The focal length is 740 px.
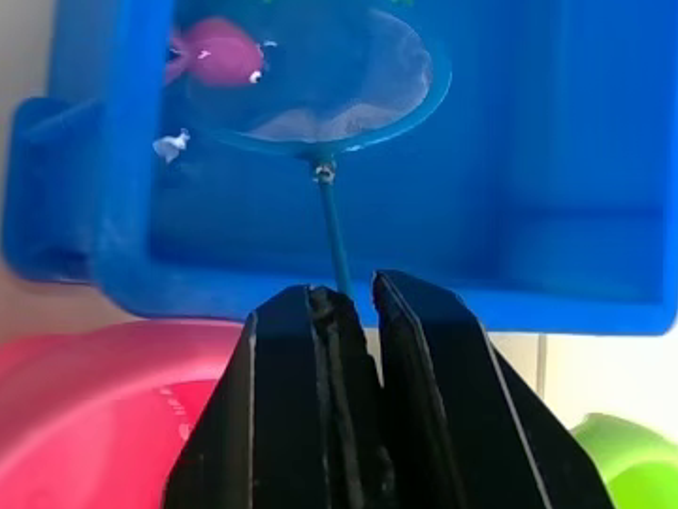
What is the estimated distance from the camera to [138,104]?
134mm

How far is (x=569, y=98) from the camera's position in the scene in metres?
0.261

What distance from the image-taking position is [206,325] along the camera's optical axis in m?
0.147

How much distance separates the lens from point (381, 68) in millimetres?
182

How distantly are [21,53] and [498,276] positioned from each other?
0.580 ft

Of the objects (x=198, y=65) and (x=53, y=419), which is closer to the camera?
(x=53, y=419)

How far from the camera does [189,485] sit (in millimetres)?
62

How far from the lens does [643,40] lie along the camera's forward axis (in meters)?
0.244

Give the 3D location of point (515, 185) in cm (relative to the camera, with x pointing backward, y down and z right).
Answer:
(-27.5, -2.5, 6.4)

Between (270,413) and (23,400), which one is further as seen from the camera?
(23,400)

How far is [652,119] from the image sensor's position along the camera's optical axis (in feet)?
0.787

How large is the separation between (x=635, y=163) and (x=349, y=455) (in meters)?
0.208

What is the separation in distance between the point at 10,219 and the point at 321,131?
8.0 centimetres

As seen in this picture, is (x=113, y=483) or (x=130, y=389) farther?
(x=113, y=483)

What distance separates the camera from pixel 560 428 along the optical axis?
6.8 centimetres

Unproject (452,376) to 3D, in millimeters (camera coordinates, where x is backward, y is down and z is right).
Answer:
(-68, 11, 10)

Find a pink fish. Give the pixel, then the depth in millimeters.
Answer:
[217,51], 189 millimeters

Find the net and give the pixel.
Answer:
(332,76)
